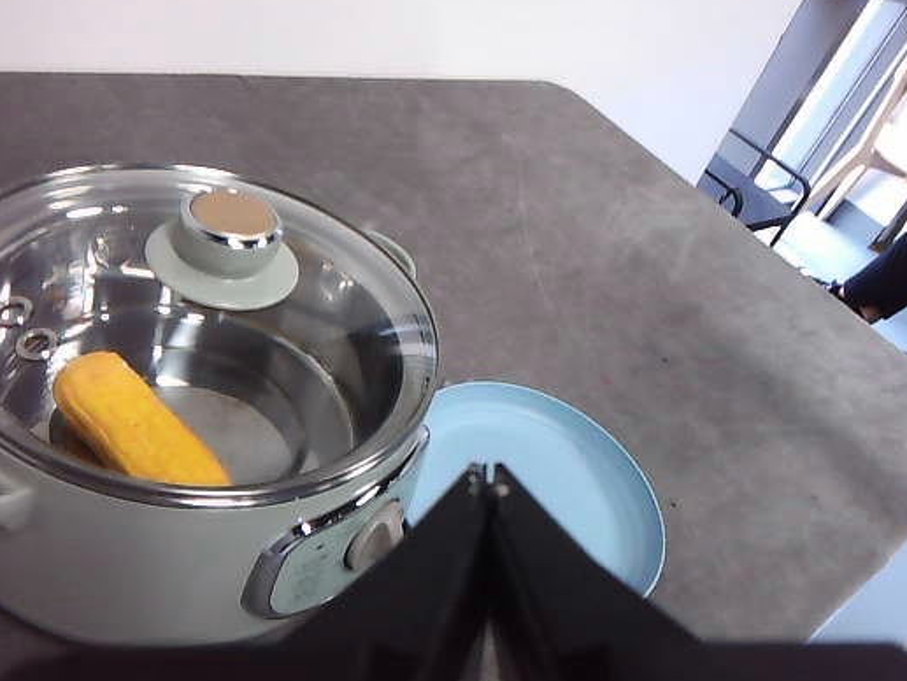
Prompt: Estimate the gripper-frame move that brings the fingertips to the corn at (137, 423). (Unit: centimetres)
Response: 17.1 to the left / 11.0 down / 23.7 forward

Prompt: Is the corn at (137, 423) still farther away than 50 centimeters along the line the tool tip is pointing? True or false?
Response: False.

